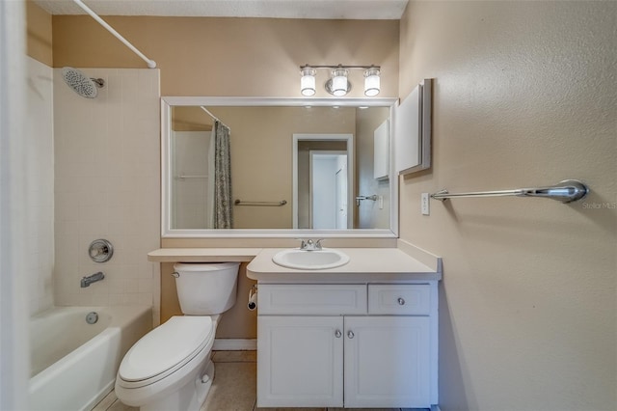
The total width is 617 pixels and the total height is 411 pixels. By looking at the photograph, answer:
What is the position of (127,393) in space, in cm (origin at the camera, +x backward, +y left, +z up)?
(-99, 75, -78)

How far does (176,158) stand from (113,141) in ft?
1.40

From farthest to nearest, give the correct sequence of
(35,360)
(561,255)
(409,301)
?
(35,360), (409,301), (561,255)

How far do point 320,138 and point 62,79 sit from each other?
1855 mm

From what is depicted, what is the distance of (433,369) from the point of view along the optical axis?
115 centimetres

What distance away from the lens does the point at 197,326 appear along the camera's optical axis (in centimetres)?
130

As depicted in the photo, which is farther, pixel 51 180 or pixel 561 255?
pixel 51 180

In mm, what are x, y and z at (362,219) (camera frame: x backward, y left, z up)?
(-1742, -400, -103)

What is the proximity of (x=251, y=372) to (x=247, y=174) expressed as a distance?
52.3 inches

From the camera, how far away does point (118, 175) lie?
167cm

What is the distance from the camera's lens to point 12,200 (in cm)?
28

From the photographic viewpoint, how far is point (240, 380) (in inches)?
58.1

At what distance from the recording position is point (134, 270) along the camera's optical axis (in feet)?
5.56

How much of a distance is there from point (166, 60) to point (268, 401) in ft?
7.27

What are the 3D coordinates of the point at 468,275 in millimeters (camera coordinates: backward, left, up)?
(-940, -633, -277)

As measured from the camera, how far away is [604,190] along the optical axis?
1.66ft

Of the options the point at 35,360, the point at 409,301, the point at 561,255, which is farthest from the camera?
the point at 35,360

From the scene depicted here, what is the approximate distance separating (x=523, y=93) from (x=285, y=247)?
1437 millimetres

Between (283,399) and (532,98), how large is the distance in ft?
5.01

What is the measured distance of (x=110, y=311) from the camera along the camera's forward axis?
1.62 meters

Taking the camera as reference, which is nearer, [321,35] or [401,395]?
[401,395]

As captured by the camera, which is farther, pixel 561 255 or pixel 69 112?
pixel 69 112

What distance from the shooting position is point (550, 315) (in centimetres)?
62
